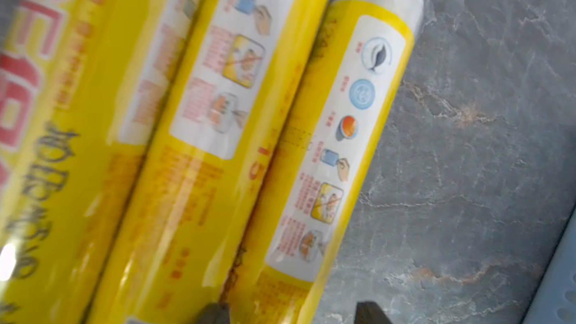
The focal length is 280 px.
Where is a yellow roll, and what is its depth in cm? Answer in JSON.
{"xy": [246, 56], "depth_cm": 8.3}
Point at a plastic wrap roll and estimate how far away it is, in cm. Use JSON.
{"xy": [19, 241], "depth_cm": 6.6}
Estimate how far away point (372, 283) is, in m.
0.17
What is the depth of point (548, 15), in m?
0.20
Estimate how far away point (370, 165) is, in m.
0.16
